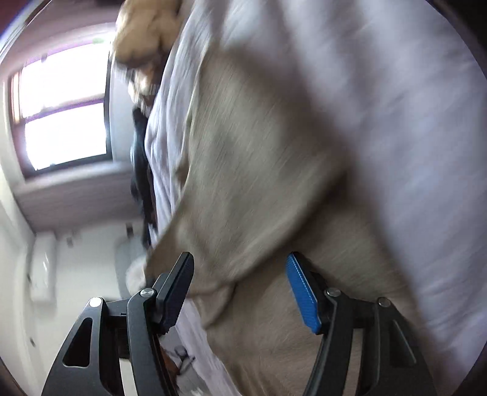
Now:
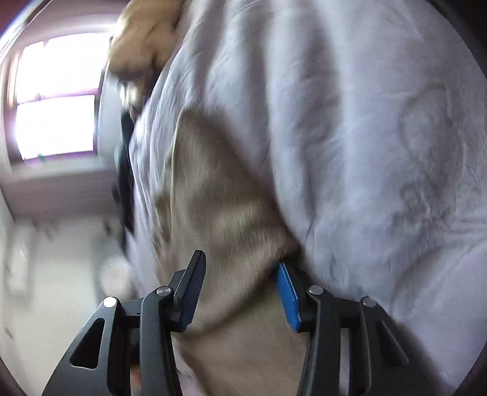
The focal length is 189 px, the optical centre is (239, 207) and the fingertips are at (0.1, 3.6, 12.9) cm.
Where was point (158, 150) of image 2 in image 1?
[175, 120]
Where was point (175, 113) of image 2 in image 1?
[192, 71]
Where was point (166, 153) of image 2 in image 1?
[184, 119]
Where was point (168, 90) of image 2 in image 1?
[182, 54]
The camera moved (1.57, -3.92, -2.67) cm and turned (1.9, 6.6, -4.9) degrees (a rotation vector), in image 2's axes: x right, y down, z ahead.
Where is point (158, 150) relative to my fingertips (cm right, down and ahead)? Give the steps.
In image 1: (175, 120)
Lens distortion: too large to triangulate
Depth by eye ≈ 25.5 cm
Right of the camera ≈ -12.2 cm
Down from the camera ≈ -8.6 cm
From the fingertips = (right, down, depth) − fingertips = (-12.2, -8.6, 25.5) − (0.1, 3.6, 12.9) = (-12.3, -12.2, 12.6) cm
Would closing now pinch that exact spot? no
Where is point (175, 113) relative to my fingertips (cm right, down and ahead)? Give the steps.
In image 1: (192, 71)
Lens distortion: too large to triangulate
Depth by eye ≈ 18.7 cm
Right of the camera ≈ -7.4 cm
Down from the camera ≈ -10.7 cm
From the fingertips = (right, down, depth) − fingertips = (-7.4, -10.7, 18.7) − (0.1, 3.6, 12.9) = (-7.5, -14.3, 5.8) cm
Would closing now pinch that exact spot? no
